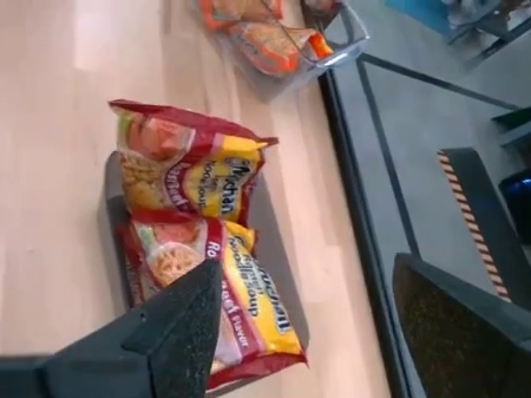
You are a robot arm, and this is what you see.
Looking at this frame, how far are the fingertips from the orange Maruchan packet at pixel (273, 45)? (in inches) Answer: about 16.5 in
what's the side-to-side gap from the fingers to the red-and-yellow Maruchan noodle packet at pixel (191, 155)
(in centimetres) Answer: 6.8 cm left
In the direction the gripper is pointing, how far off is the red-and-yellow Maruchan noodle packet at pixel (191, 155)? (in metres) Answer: about 0.176 m
